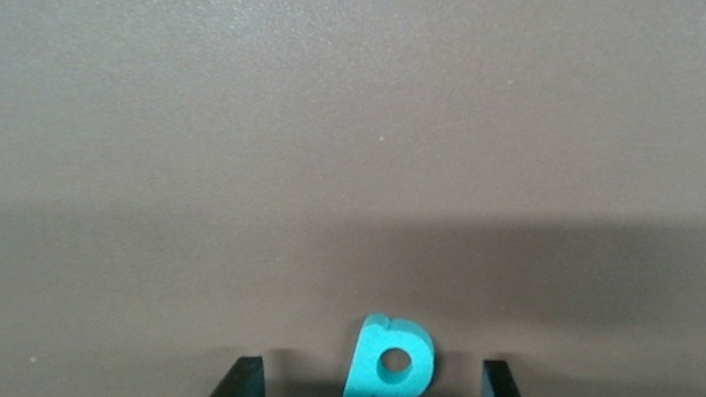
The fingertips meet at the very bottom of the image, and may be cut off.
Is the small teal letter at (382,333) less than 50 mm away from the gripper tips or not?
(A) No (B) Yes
(B)

